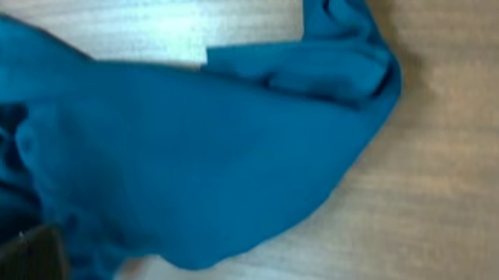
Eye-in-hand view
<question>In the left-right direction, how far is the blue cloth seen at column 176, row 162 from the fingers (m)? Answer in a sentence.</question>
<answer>The horizontal offset in the image from the tool tip to the blue cloth seen at column 176, row 162 is 0.112 m to the left.</answer>
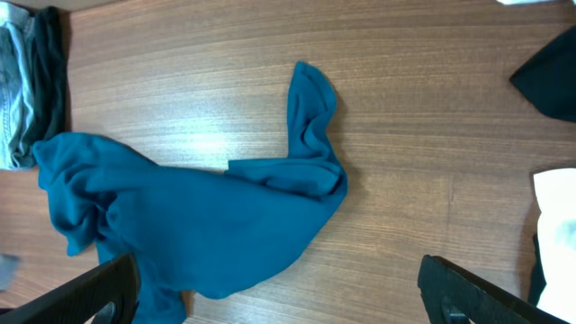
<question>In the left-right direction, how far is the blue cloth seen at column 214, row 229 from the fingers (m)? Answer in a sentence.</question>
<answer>The horizontal offset in the image from the tool tip to the blue cloth seen at column 214, row 229 is 0.101 m to the left.</answer>
